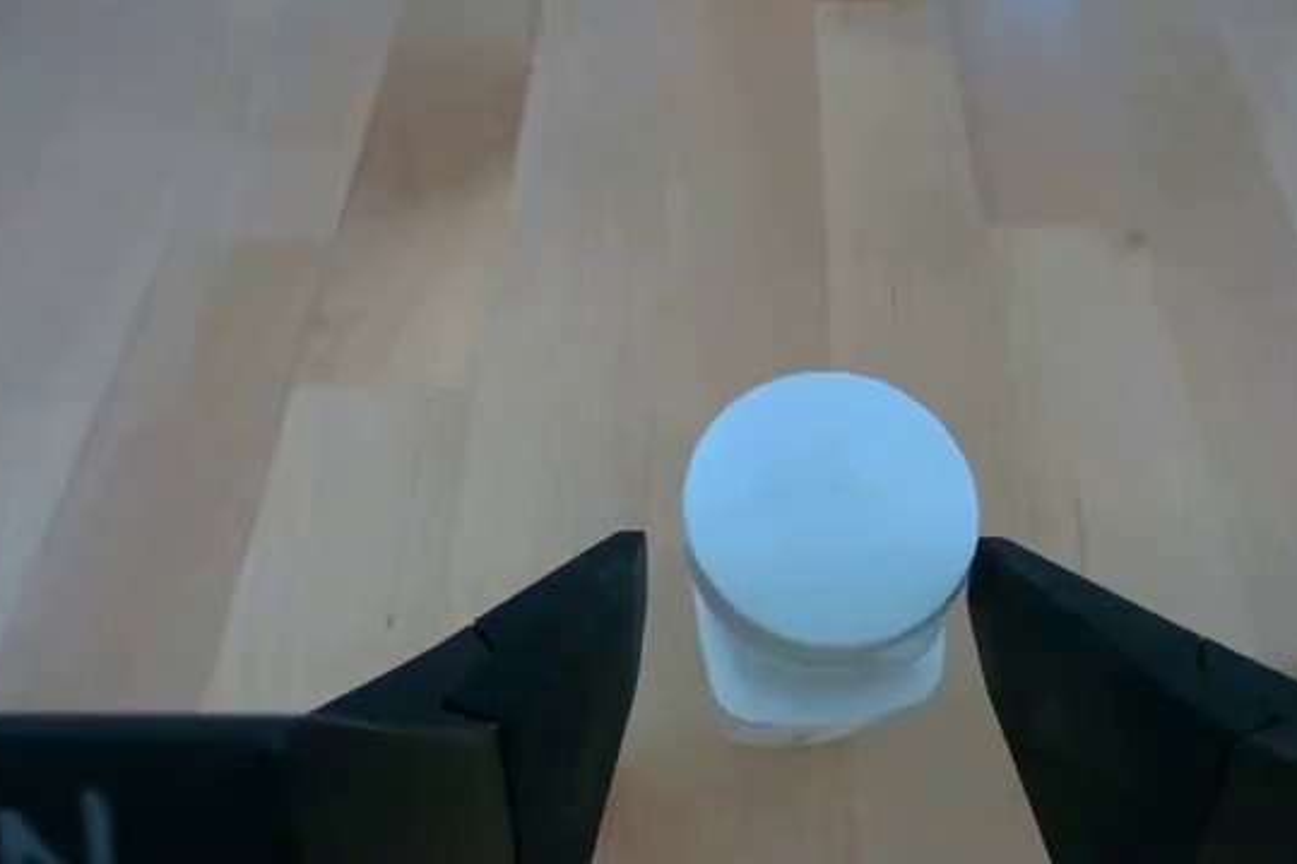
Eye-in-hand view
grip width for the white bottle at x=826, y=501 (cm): 3.6
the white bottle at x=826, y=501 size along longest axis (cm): 5.1
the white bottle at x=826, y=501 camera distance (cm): 10.2
